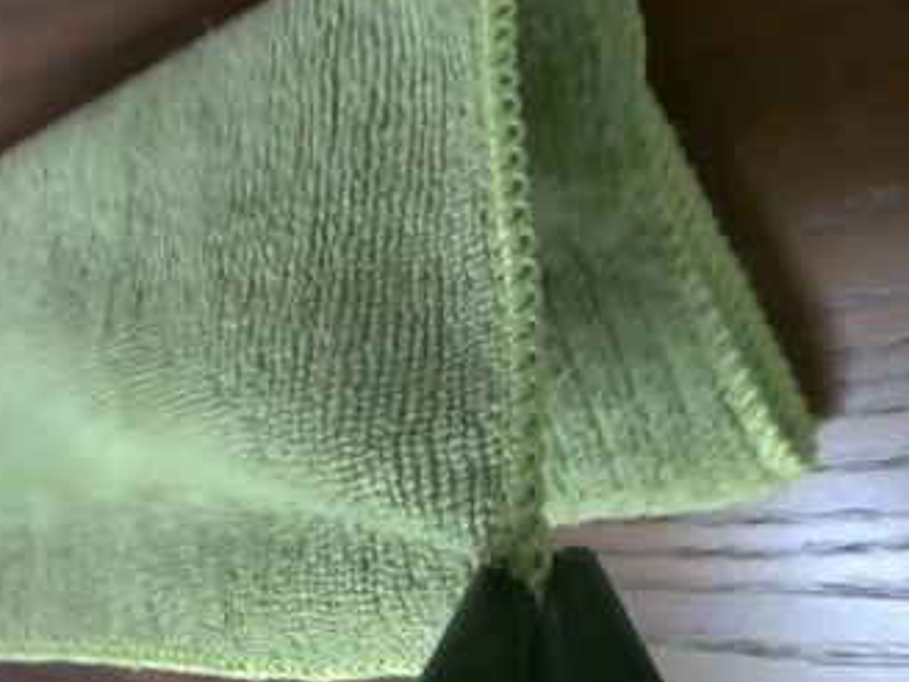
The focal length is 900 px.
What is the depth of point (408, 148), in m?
0.118
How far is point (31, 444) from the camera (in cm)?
19.0
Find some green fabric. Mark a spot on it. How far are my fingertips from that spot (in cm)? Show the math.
Where the fingertips would meet: pixel (525, 617), depth ≈ 9.5 cm
Green fabric: pixel (317, 328), depth ≈ 12.7 cm
Forward = object depth - fingertip depth = 12.7 - 9.5 = 3.2 cm
Right of the fingertips ≈ -2.9 cm
Down from the fingertips ≈ -2.9 cm
Distance = sqrt(forward^2 + right^2 + down^2) = sqrt(3.2^2 + (-2.9)^2 + (-2.9)^2) = 5.2 cm
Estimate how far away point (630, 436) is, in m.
0.127
